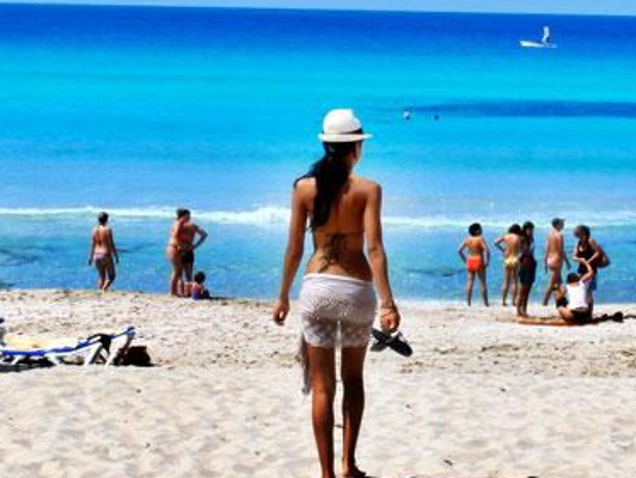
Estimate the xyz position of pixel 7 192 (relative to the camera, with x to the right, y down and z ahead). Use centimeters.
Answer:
(-664, -102, 3290)

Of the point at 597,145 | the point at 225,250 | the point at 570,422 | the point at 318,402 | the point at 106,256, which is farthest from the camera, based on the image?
the point at 597,145

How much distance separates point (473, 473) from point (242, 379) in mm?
2772

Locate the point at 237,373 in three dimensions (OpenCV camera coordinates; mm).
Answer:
(-514, 864, 9840)

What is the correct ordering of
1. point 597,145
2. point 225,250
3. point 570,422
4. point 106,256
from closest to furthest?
point 570,422 < point 106,256 < point 225,250 < point 597,145

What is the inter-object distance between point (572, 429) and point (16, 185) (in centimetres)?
2777

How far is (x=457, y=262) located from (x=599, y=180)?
14.7m

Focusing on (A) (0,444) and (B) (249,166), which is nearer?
(A) (0,444)

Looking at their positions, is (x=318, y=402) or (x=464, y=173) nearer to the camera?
(x=318, y=402)

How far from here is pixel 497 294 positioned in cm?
2007

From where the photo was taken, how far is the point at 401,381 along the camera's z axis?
9322 millimetres

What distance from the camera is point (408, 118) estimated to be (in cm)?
5523

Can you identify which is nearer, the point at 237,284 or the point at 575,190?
the point at 237,284

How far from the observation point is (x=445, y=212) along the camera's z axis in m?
29.6

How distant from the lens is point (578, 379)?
980cm

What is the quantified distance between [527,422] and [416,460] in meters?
1.06

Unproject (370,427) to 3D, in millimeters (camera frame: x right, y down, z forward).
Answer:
(280, 990, 7955)

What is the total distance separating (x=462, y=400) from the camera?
8.69 metres

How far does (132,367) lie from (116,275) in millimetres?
12161

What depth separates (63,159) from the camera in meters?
40.2

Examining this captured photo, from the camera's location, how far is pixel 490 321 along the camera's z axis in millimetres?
16241

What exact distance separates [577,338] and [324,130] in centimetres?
905

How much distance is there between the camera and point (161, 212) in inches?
1177
